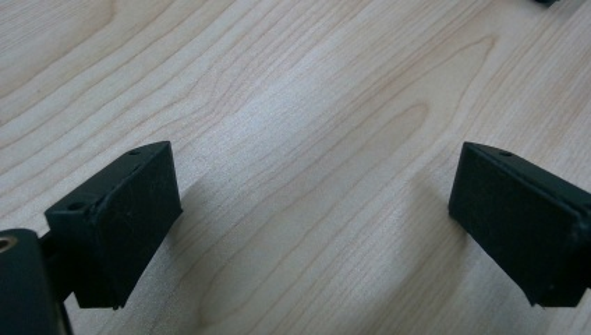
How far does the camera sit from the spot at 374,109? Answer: 112 millimeters
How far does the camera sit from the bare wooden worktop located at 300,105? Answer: 112 millimeters
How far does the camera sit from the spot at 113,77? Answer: 116 millimeters
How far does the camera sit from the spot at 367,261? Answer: 91 millimeters
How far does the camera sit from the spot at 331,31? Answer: 126 millimeters
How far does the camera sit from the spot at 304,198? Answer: 98 millimeters
